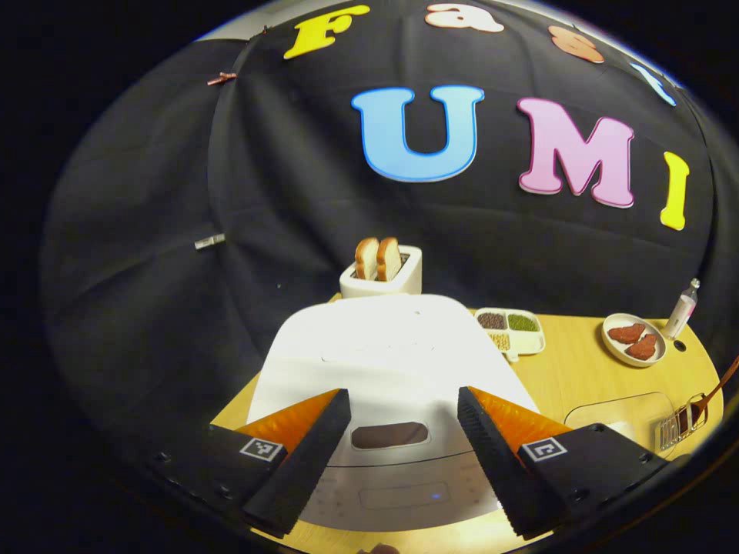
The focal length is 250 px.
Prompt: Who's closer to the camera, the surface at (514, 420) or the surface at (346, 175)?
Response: Of the surface at (514, 420) and the surface at (346, 175), the one in front from the camera's view is the surface at (514, 420).

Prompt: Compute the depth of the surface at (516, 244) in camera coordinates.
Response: The estimated depth of the surface at (516, 244) from the camera is 49.8 centimeters.

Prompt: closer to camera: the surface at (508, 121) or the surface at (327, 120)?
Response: Between the surface at (508, 121) and the surface at (327, 120), the lens is nearest to the surface at (508, 121).

